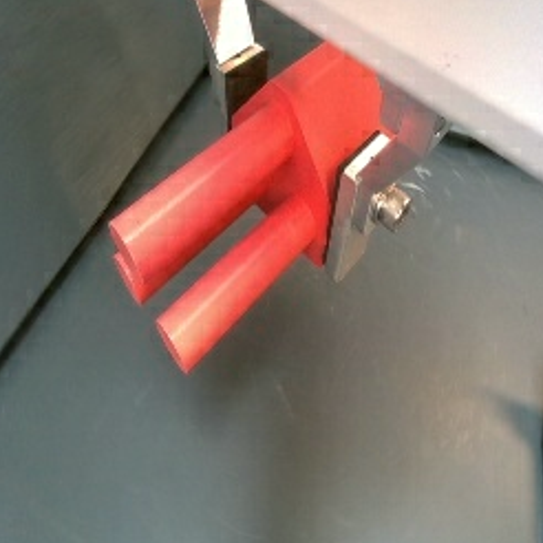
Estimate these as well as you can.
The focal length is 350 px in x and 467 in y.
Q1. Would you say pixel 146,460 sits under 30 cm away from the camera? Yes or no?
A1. yes

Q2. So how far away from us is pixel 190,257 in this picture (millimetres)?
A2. 114 mm from the camera.

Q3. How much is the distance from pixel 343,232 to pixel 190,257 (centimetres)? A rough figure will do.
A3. It's about 5 cm.

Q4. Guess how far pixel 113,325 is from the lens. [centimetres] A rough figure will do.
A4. The camera is 18 cm from pixel 113,325.

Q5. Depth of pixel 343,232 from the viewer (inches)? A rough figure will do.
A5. Estimated at 5 in.

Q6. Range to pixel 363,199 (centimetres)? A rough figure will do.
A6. Close to 11 cm.

